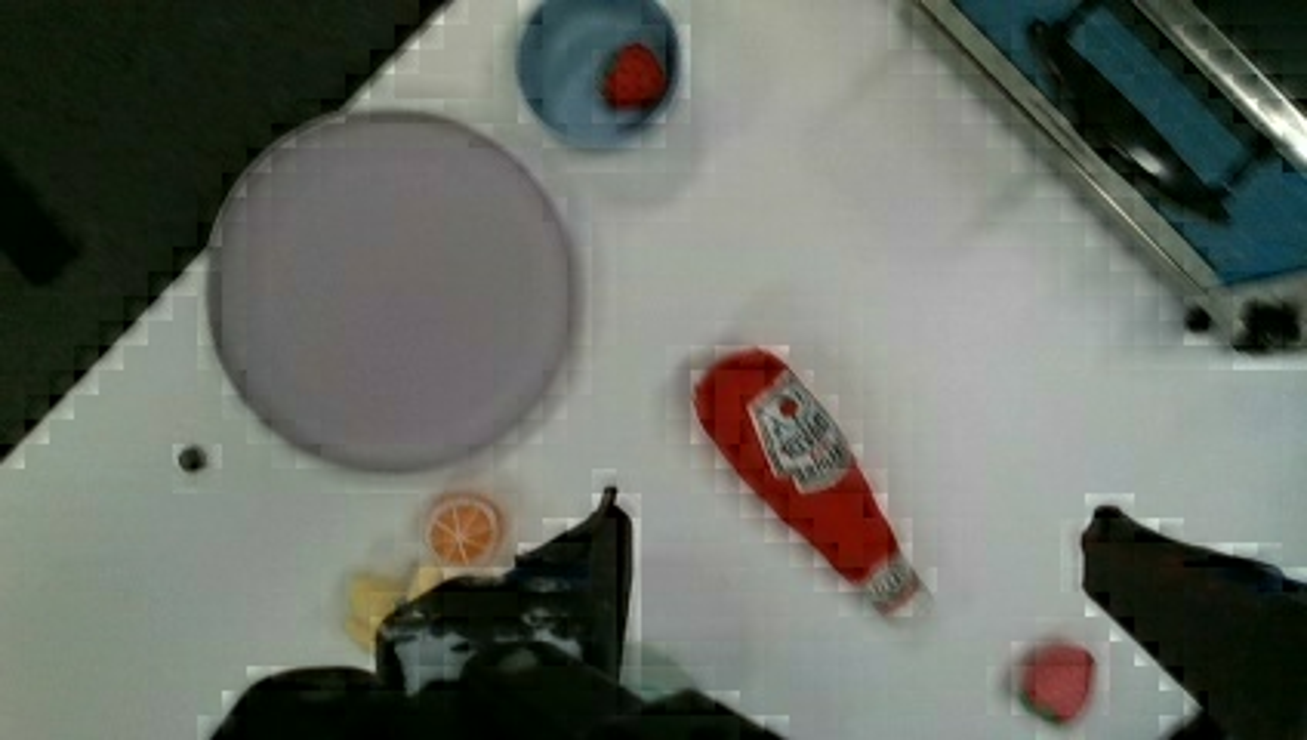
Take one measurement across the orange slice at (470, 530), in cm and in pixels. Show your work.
Actual size ≈ 4.8 cm
Edge pixels: (426, 530), (500, 530)
Size in pixels = 500 - 426 = 74 px
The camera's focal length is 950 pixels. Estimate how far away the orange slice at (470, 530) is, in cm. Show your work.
Depth = focal length * actual size / size in pixels = 950 * 4.8 / 74 = 61.6 cm
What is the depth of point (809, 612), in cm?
63.9
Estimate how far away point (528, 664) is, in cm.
10.0
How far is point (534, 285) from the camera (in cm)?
62.6
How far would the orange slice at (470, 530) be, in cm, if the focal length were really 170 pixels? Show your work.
Depth = focal length * actual size / size in pixels = 170 * 4.8 / 74 = 11.0 cm
